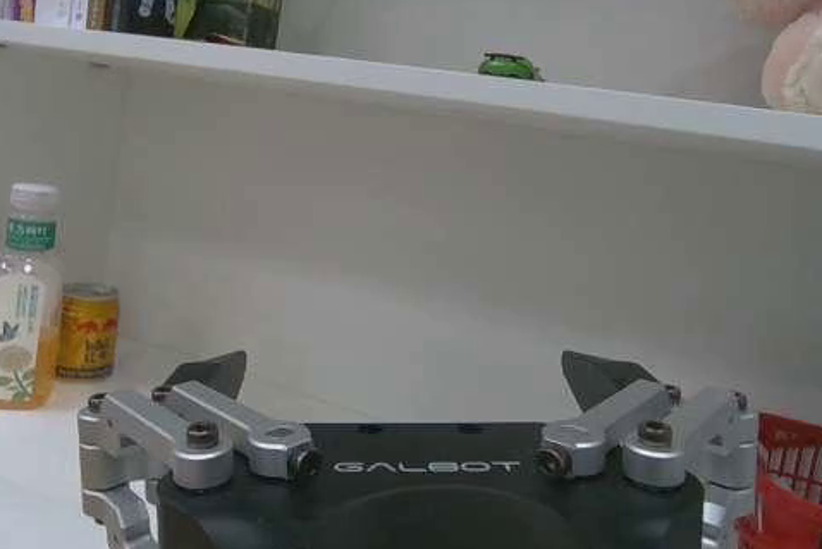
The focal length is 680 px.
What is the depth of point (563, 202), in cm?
63.7
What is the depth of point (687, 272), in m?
0.60
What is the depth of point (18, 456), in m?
0.54
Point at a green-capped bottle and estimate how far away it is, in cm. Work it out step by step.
Position in the image: (18, 296)
Opposite edges: (13, 409), (38, 183)
Size in pixels = sqrt((38 - 13)**2 + (409 - 183)**2) = 227 px
Real size ~ 20.5 cm
Distance from the camera = focal length * real size / size in pixels = 680 * 20.5 / 227 = 61.4 cm
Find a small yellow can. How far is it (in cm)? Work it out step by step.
Position in the image: (86, 331)
Opposite edges: (85, 377), (91, 285)
Size in pixels = sqrt((91 - 85)**2 + (377 - 285)**2) = 92 px
Real size ~ 9.4 cm
Distance from the camera = focal length * real size / size in pixels = 680 * 9.4 / 92 = 69.5 cm
